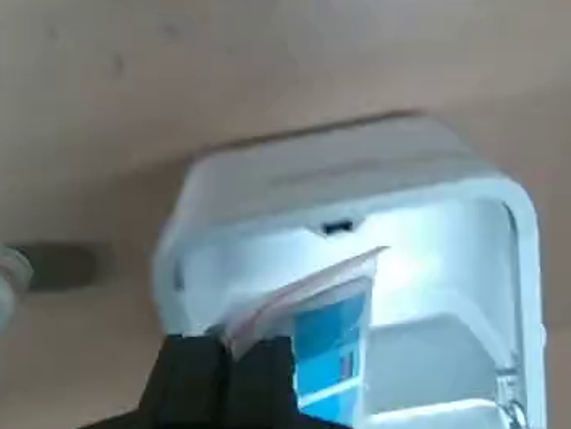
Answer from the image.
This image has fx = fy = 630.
[request] Determine whether point (80, 157) is located at a distance greater than 0.2 metres from the camera. Reply YES or NO.
[reply] YES
[request] is point (274, 44) closer than 0.8 metres to the camera
Reply YES or NO.
[reply] YES
[request] Compare the depth of point (453, 193) and point (570, 23). Which is farther?
[reply] Point (570, 23)
